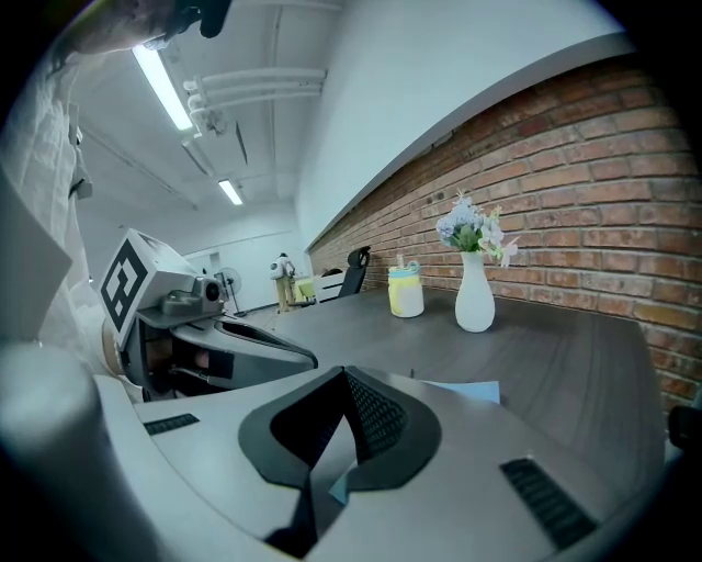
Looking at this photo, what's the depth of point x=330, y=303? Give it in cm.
Its depth is about 93 cm.
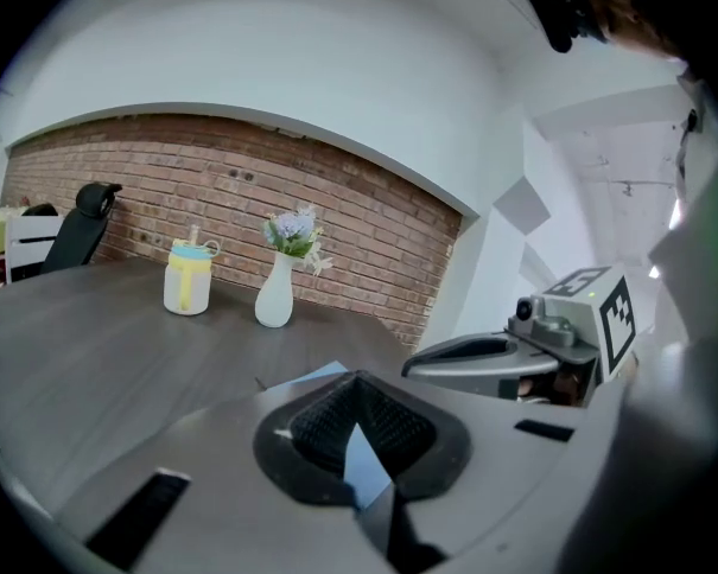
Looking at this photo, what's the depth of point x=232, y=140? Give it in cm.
Its depth is about 52 cm.
